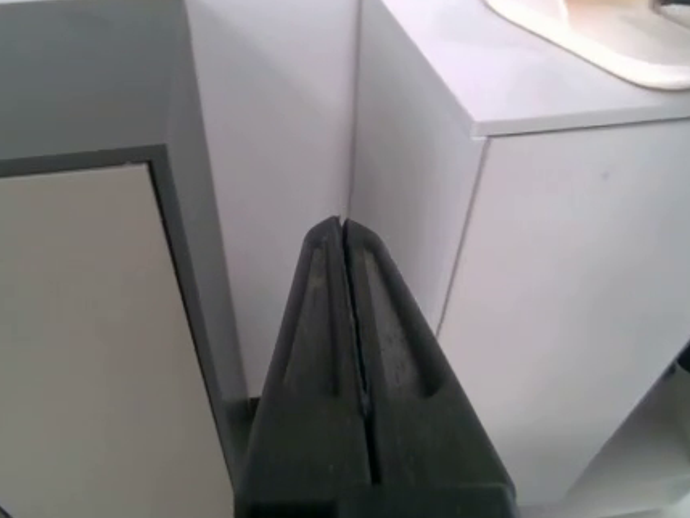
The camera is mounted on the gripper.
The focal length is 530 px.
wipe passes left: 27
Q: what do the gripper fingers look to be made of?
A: They look like black plastic or rubber.
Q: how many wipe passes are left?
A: 27 passes
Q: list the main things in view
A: black gripper, grey cabinet, white cabinet, part of a basin, white wall
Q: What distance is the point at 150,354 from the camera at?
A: 36.5 centimetres
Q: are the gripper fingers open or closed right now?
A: closed
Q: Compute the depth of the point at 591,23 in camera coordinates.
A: 34.8 centimetres
